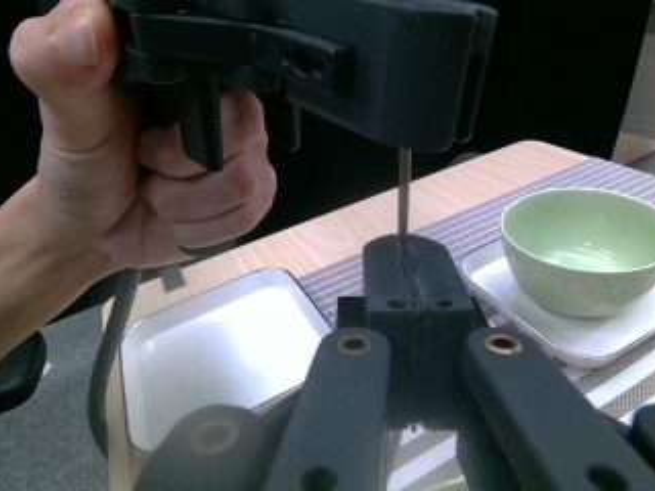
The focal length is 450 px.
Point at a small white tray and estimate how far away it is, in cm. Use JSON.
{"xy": [220, 350], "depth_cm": 36.2}
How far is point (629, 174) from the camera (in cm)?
52.3
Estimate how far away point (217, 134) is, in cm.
12.6
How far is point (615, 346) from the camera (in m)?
0.314
